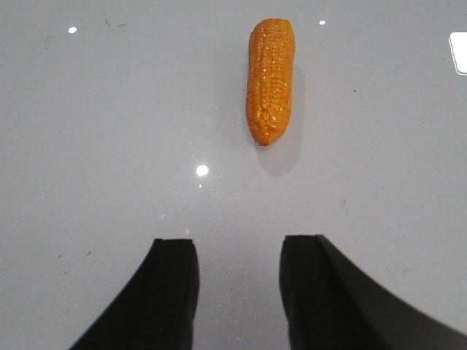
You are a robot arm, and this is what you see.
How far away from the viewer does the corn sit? 328 millimeters.
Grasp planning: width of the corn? 38 millimeters.
